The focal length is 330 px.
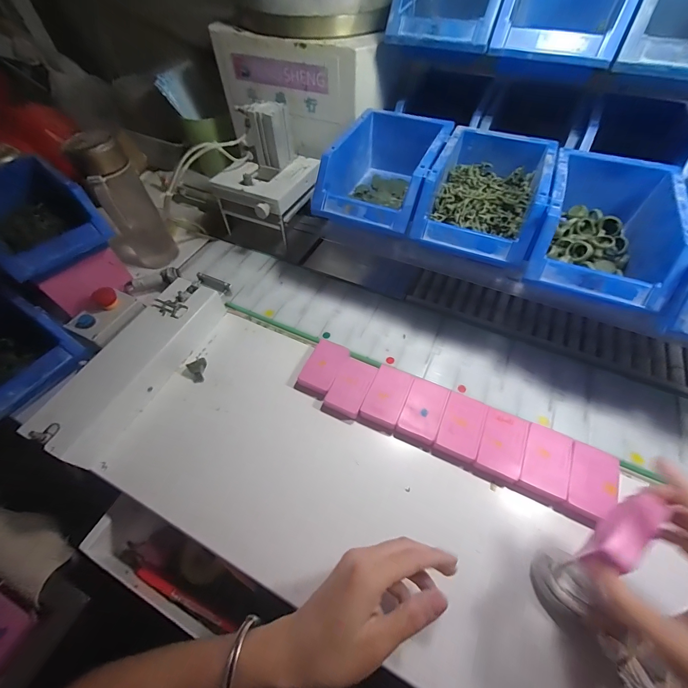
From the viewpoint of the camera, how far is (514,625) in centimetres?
28.2

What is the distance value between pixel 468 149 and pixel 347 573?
1.598 feet

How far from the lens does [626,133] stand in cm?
47.5

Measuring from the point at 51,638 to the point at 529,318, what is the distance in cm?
68.0

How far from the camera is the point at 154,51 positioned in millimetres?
950

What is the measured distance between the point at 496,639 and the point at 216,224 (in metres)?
0.663

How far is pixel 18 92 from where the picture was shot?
2.184 ft

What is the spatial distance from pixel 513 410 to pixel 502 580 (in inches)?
6.77

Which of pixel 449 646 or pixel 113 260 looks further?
pixel 113 260

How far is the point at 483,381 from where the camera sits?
1.353 feet

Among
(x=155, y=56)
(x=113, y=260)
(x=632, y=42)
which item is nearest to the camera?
(x=632, y=42)

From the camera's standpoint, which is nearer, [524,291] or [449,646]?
[449,646]

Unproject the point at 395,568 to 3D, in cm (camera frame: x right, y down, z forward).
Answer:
(3.7, 16.1, 23.5)

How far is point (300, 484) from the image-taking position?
44.2 centimetres

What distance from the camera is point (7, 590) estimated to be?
0.363m

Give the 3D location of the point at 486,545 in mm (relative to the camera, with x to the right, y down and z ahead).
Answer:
(139, 197, 321)

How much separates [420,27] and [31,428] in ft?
2.055

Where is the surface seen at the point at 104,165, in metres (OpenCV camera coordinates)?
(-0.318, -0.237, 0.435)

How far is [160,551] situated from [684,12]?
890 millimetres

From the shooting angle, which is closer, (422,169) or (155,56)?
(422,169)

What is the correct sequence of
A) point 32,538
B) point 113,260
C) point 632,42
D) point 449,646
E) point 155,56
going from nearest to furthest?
point 449,646 < point 632,42 < point 32,538 < point 113,260 < point 155,56

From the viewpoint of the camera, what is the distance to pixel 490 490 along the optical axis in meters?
0.346

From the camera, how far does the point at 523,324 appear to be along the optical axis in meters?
0.471
